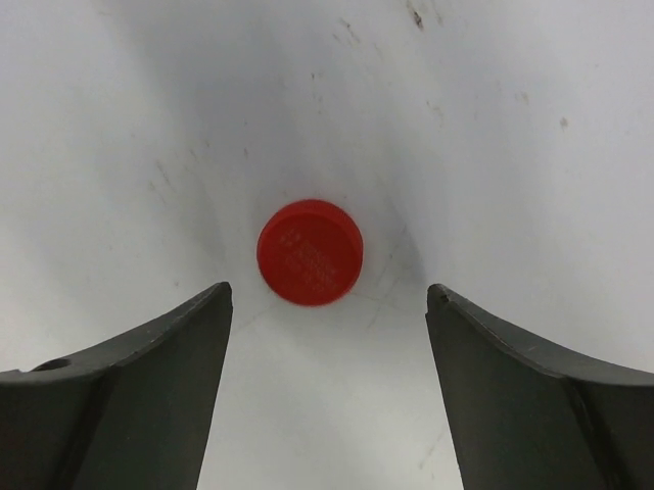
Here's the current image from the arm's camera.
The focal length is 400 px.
Prompt: How far should the end effector advance along its axis to be level with the red cap?
Response: 9 mm from the fingertips.

Prompt: how far is the red cap off the gripper centerline, left or right?
Response: Probably 6 mm to the left.

